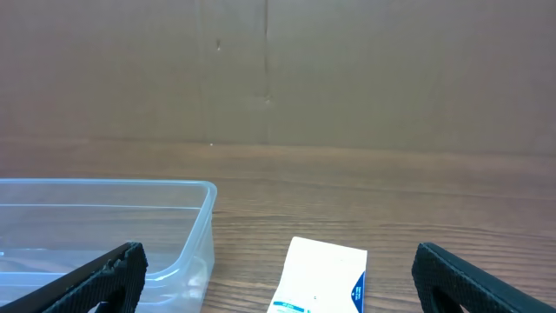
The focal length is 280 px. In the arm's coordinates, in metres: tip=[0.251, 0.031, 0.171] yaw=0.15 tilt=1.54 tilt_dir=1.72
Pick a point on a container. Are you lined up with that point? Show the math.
Container: pixel (70, 217)
Going straight down, the gripper lands: below the picture
Gap right in the picture ≈ -0.275 m
Gap up in the picture ≈ 0.223 m
Picture right, in the arm's axes = (cos(yaw), sin(yaw)) = (cos(0.15), sin(0.15)) = (0.989, 0.149)
Picture up, in the arm's axes = (-sin(yaw), cos(yaw)) = (-0.149, 0.989)
Move = gap right · picture right + gap up · picture up = -0.275 · (0.989, 0.149) + 0.223 · (-0.149, 0.989) = (-0.305, 0.180) m
Target = tip + move = (0.251, 0.031) + (-0.305, 0.180) = (-0.054, 0.211) m
Length of the move = √((-0.305)² + 0.180²) = 0.354 m
Lined up (within 0.02 m)? 0.354 ≥ 0.02, so no
